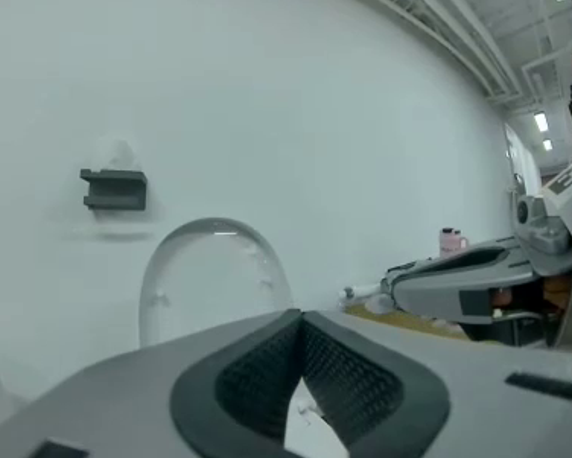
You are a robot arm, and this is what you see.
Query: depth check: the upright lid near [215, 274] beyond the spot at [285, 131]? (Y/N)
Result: N
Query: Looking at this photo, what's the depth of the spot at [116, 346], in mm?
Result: I'd estimate 557 mm.
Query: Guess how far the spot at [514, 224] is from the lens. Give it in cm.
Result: The depth is 229.4 cm.
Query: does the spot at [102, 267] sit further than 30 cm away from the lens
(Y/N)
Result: Y
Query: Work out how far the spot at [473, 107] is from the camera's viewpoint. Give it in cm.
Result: It's roughly 199.0 cm from the lens.
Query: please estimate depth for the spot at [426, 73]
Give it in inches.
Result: Close to 60.0 in.
